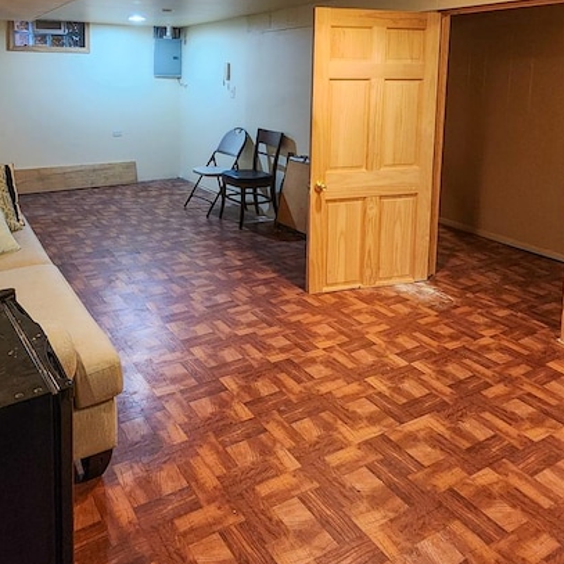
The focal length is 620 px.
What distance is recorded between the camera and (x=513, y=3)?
3.47 metres

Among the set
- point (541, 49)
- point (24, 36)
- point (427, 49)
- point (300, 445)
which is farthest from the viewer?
point (24, 36)

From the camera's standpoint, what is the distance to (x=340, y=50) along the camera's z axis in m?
3.82

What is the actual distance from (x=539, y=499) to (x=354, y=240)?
2.22m

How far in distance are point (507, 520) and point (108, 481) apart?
4.42 feet

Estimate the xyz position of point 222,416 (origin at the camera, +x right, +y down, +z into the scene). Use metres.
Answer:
(-0.25, 0.56, 2.64)

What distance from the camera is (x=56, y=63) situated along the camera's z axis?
7.09m

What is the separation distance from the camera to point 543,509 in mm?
2185

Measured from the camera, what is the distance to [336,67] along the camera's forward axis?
3.83 metres

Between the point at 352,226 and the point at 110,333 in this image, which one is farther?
the point at 352,226

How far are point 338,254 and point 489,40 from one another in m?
2.64

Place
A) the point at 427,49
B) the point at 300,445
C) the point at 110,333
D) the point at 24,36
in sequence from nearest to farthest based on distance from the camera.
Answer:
1. the point at 300,445
2. the point at 110,333
3. the point at 427,49
4. the point at 24,36

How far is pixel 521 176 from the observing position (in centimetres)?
526

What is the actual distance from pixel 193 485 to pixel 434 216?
2857 mm

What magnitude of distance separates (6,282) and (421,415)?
1961 millimetres

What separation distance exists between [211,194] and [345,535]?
571 cm

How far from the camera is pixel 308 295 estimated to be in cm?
407

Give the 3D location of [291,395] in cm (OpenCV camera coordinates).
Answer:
(4, 50, 283)

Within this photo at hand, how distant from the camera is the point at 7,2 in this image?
4536 mm

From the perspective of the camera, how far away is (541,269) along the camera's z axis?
4.81 meters

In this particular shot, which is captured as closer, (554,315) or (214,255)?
(554,315)

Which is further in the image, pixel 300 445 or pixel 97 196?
pixel 97 196

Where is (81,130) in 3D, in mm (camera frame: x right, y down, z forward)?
(-2525, -1897, 7467)
